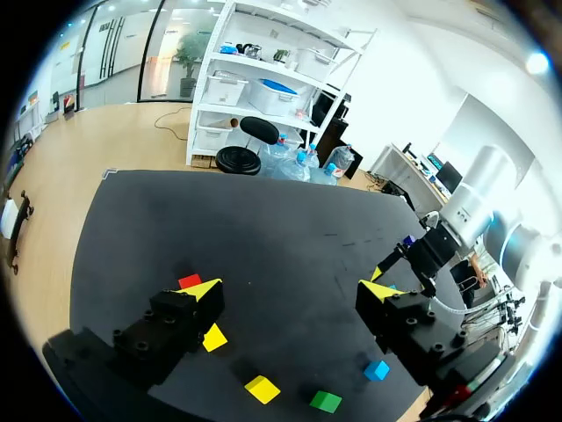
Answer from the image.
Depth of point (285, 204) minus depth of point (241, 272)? 150 mm.
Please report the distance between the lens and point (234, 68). 1181 mm.
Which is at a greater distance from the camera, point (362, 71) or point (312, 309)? Point (362, 71).
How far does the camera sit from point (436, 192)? 1836 mm.
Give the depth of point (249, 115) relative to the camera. 1260 mm.
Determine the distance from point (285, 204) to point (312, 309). 243 mm.
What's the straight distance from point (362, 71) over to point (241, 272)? 2427 mm.
